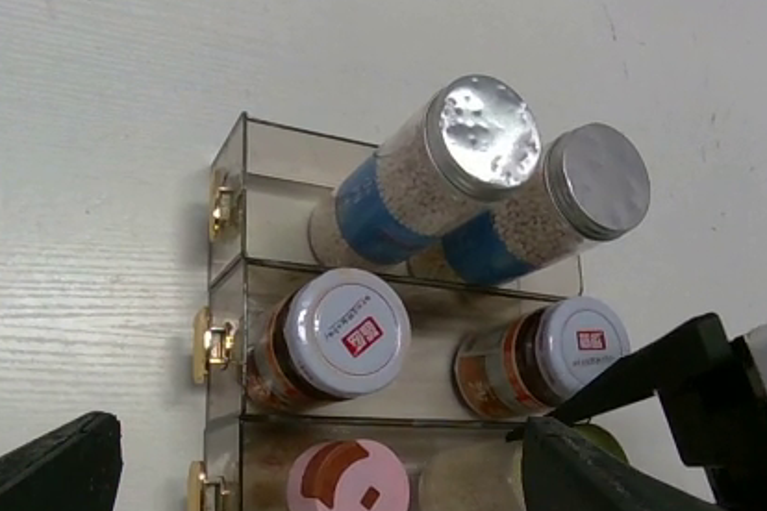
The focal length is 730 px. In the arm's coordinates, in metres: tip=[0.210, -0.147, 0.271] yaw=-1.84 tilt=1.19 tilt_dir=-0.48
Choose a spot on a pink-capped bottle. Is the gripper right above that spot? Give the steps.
Pink-capped bottle: at (349, 487)
Where the gripper would land: (102, 493)
Offset right in the image ≈ 0.085 m
Offset up in the image ≈ 0.000 m
Image right, in the arm's axes = (cos(yaw), sin(yaw)) = (cos(-1.84), sin(-1.84)) = (-0.266, -0.964)
Image up, in the arm's axes = (-sin(yaw), cos(yaw)) = (0.964, -0.266)
Move = offset right * image right + offset up * image up = 0.085 * (-0.266, -0.964) + 0.000 * (0.964, -0.266) = (-0.023, -0.082) m
Goal = tip + move = (0.210, -0.147) + (-0.023, -0.082) = (0.187, -0.229) m
Length of the move = sqrt((-0.023)^2 + (-0.082)^2) = 0.085 m
Lined up (within 0.02 m)? 0.085 >= 0.02, so no
